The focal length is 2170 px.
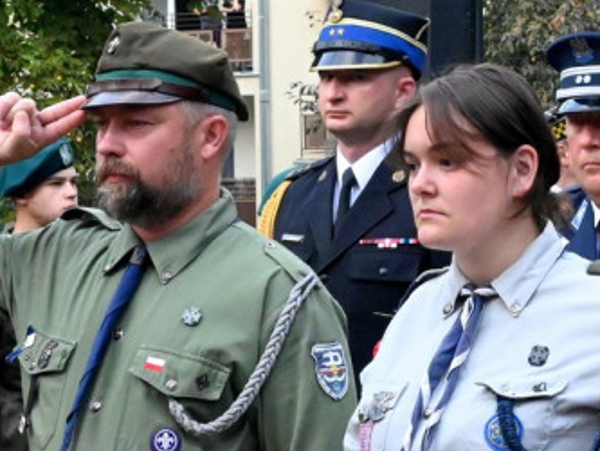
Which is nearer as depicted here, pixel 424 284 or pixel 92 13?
pixel 424 284

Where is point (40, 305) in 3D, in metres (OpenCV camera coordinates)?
(-0.54, 0.17, 4.57)

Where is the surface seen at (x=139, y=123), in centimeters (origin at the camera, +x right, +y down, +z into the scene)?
(-32, -20, 443)

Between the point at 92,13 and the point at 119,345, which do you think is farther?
the point at 92,13

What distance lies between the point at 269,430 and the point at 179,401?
0.19 m

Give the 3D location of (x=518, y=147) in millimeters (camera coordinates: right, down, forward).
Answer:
(407, -147, 4048)

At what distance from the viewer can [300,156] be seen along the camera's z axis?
145 ft

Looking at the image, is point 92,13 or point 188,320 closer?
point 188,320

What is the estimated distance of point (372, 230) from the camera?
6.27 m

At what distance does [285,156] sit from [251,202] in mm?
1602

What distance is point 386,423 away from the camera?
3988 millimetres

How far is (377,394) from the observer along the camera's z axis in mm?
4070

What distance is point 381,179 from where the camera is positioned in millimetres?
6344

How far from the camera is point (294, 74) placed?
45.0m

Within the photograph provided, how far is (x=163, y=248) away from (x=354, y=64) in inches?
85.1

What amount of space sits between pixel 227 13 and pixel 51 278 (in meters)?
39.5

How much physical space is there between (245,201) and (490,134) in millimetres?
41439

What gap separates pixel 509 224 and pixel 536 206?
0.08 m

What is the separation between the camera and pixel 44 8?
34.8 meters

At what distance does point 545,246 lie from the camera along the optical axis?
4.05m

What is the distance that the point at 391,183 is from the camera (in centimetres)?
633
